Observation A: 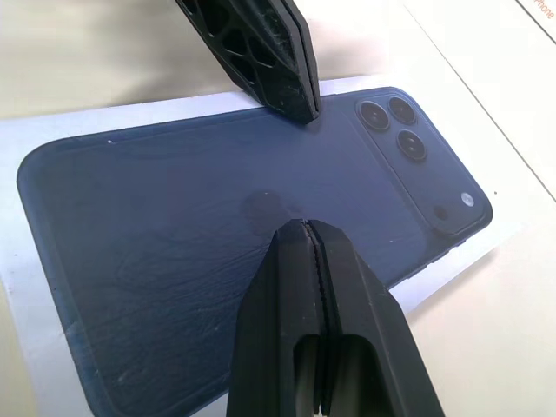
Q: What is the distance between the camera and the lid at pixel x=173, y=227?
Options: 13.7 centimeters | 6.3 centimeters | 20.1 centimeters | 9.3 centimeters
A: 9.3 centimeters
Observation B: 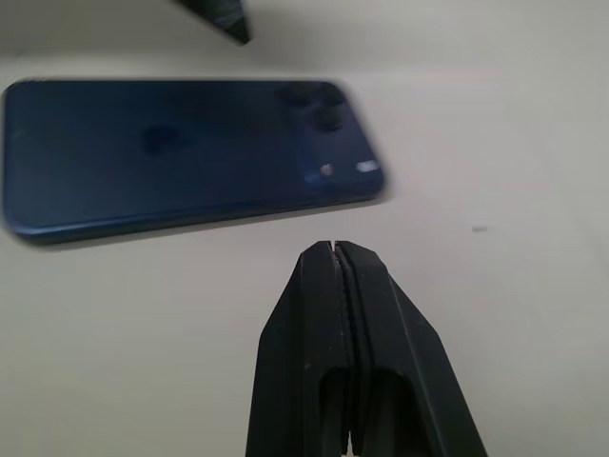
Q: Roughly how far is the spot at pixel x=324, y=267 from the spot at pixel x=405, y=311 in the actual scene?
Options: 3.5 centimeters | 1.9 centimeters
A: 1.9 centimeters
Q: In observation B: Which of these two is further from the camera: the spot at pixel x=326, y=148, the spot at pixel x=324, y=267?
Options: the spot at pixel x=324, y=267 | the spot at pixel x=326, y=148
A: the spot at pixel x=326, y=148
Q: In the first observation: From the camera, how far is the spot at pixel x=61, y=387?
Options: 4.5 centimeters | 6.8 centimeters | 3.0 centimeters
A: 6.8 centimeters
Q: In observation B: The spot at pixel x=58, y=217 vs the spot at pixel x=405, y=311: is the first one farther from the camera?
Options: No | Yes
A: Yes
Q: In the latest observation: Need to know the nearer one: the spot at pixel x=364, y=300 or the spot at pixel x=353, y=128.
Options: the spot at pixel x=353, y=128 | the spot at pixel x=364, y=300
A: the spot at pixel x=364, y=300
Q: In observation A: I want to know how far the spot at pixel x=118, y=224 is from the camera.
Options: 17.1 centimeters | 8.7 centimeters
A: 8.7 centimeters
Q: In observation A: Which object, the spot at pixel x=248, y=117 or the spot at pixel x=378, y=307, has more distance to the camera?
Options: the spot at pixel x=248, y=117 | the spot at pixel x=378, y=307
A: the spot at pixel x=248, y=117
